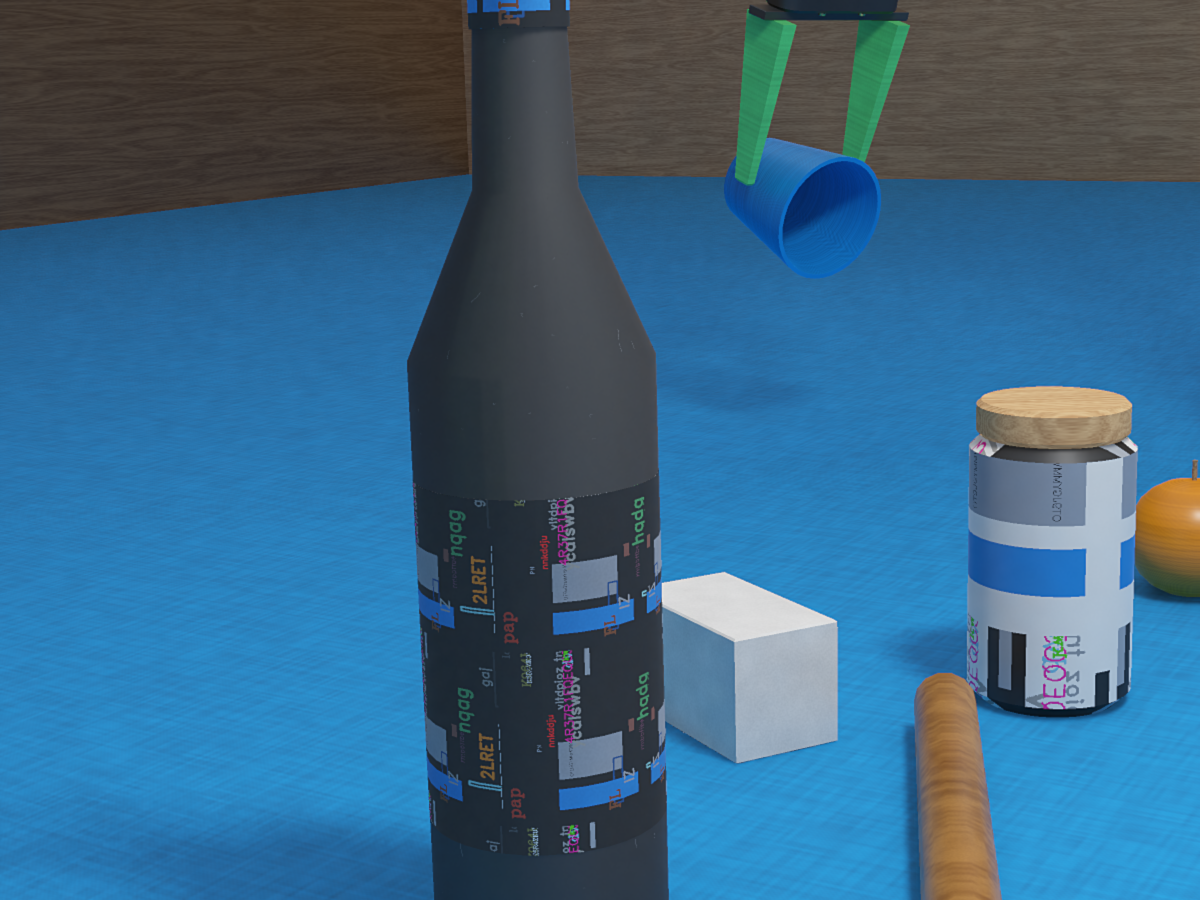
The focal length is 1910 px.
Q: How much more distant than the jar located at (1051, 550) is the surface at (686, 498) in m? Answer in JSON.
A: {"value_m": 0.424}
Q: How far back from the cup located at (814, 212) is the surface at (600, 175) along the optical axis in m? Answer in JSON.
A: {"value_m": 2.930}
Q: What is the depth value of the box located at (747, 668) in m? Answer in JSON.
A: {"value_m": 0.745}
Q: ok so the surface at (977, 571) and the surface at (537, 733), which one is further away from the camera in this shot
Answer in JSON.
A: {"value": "surface at (977, 571)"}
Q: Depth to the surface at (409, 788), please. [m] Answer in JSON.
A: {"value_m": 0.737}
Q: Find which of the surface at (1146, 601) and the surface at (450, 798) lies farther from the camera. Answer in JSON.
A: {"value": "surface at (1146, 601)"}
